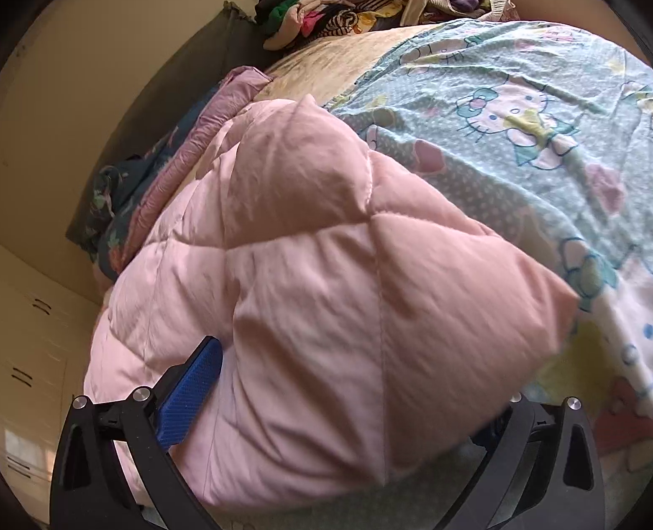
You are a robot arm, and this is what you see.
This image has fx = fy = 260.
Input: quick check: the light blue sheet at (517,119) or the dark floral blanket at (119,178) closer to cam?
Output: light blue sheet
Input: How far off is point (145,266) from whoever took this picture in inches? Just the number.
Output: 5.2
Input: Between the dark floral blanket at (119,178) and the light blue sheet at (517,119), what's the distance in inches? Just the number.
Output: 62.0
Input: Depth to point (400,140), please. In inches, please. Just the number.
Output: 6.8
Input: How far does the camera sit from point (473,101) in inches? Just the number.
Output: 5.9
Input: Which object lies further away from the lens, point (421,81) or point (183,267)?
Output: point (421,81)
